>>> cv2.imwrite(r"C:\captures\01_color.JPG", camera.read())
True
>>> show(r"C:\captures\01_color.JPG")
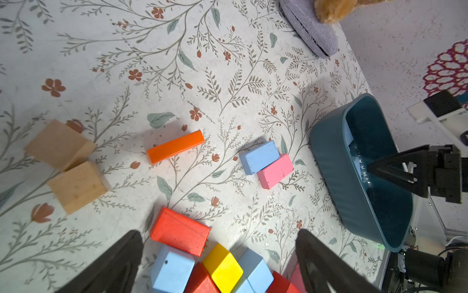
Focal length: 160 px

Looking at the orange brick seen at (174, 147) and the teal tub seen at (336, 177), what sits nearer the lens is the orange brick.
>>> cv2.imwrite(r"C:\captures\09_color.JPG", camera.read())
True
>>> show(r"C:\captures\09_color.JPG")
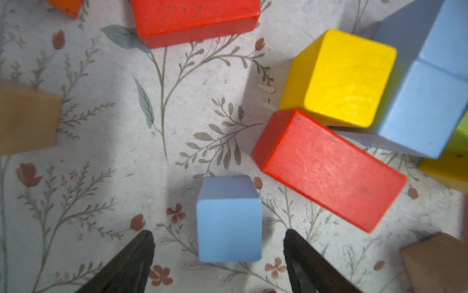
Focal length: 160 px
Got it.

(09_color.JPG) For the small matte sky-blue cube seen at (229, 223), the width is 30 millimetres.
